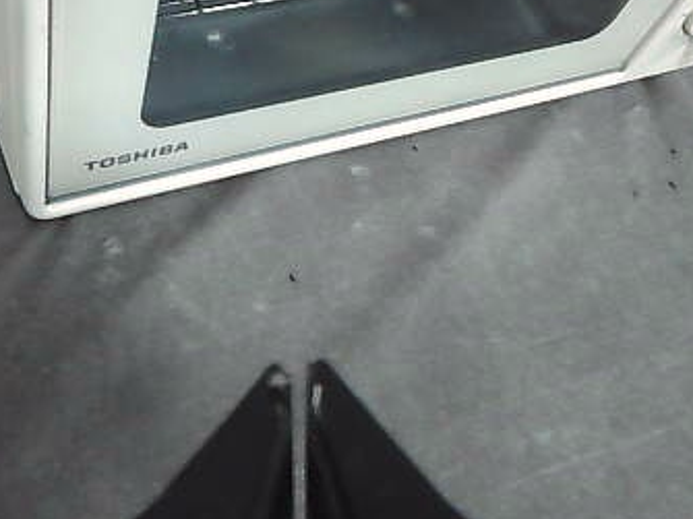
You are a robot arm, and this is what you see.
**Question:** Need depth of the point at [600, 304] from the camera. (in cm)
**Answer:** 44.9 cm

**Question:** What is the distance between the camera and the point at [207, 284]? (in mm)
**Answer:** 398 mm

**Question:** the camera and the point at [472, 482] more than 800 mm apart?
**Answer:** No

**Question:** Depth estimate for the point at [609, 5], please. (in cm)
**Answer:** 41.9 cm

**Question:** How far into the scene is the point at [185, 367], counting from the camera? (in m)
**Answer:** 0.378 m

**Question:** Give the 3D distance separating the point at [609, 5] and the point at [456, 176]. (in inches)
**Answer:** 4.2 in

